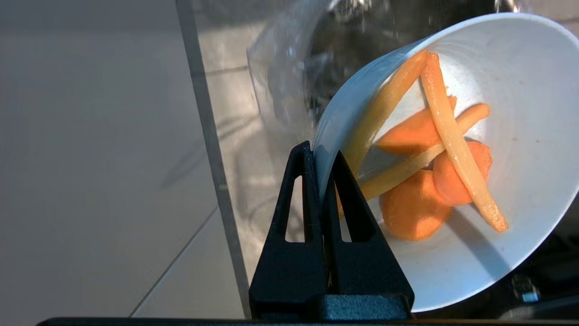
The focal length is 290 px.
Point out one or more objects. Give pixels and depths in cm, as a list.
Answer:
- trash bin [344, 50]: 28.7 cm
- scraps [434, 172]: 15.0 cm
- dish [529, 112]: 13.9 cm

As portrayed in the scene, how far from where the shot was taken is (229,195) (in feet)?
2.21

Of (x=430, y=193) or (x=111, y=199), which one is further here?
(x=111, y=199)

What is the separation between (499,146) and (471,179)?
0.126ft

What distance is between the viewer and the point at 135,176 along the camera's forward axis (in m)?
0.35

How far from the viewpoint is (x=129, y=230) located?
0.33 meters

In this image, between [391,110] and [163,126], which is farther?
[163,126]

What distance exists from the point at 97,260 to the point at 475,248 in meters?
0.31

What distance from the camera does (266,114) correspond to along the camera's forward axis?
2.002 feet

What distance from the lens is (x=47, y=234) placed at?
0.764ft

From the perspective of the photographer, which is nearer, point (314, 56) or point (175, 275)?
point (314, 56)

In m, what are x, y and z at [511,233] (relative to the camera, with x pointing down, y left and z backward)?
(0.032, -0.110, -0.146)

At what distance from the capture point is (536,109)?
0.14 metres

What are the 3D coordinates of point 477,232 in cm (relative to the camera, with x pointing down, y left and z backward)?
(3.5, -10.2, -16.1)

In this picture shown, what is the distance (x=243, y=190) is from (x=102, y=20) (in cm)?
42.1

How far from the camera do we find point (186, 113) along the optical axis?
1.592ft

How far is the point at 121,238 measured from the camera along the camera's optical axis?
0.32 meters

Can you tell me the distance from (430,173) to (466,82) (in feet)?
0.16
